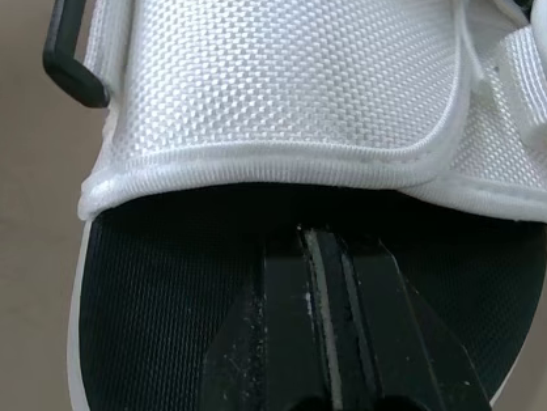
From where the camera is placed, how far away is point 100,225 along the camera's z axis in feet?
0.34

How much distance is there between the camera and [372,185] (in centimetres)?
8.0

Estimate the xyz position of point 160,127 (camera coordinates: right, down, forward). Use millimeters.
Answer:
(-18, -12, 80)

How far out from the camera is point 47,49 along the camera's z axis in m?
0.07

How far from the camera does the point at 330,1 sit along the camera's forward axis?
8.5 cm

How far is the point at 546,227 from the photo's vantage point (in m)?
0.13

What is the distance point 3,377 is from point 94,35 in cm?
6.4

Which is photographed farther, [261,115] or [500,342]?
[500,342]

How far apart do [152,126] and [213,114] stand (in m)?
0.01

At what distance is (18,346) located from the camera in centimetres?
9.6

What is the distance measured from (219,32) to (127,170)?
27 mm

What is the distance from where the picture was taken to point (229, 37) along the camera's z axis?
0.264 ft

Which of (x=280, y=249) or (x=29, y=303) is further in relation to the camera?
(x=29, y=303)

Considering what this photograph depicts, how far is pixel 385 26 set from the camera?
8.9 cm

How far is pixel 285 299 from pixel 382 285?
0.01m

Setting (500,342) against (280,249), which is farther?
(500,342)

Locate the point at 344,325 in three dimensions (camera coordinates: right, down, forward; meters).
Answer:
(0.009, 0.014, 0.062)
